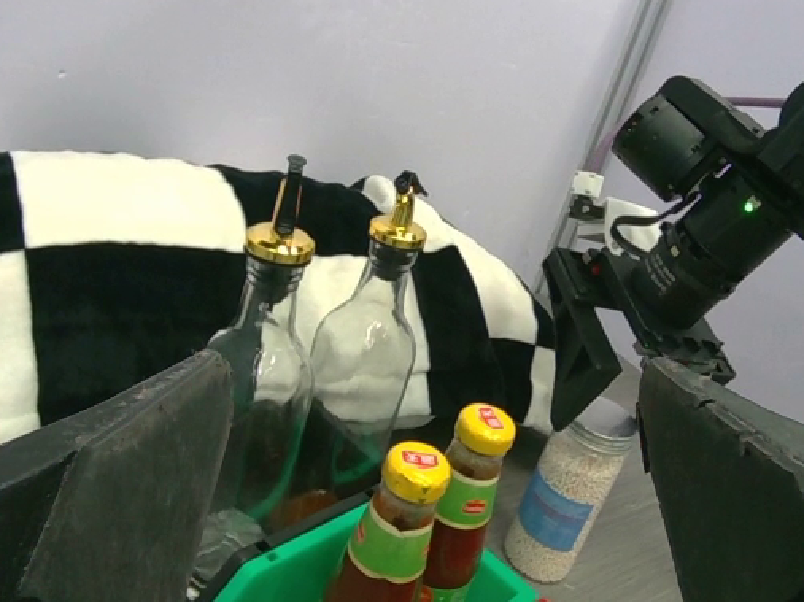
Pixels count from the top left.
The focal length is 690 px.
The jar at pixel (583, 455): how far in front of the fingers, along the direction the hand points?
About 5.8in along the axis.
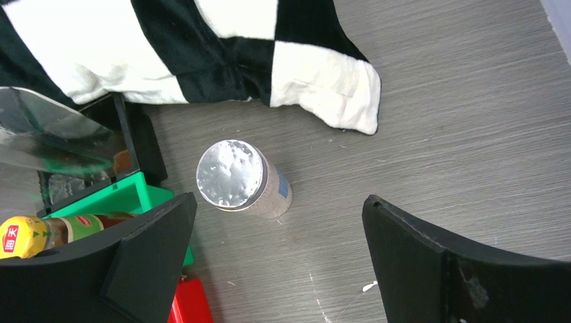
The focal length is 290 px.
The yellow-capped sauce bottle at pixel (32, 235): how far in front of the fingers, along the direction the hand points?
About 0.4in along the axis.
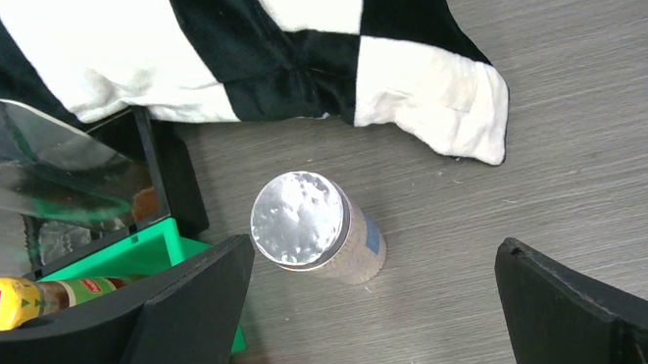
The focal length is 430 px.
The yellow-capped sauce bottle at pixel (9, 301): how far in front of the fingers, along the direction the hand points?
About 0.5in along the axis.
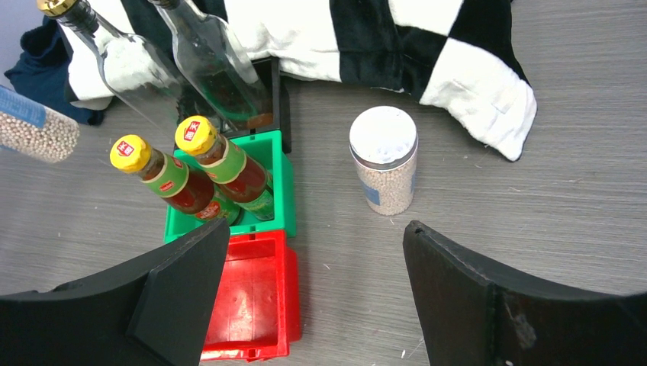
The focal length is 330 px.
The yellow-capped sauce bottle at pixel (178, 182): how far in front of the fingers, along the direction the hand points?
About 5.0in along the axis.
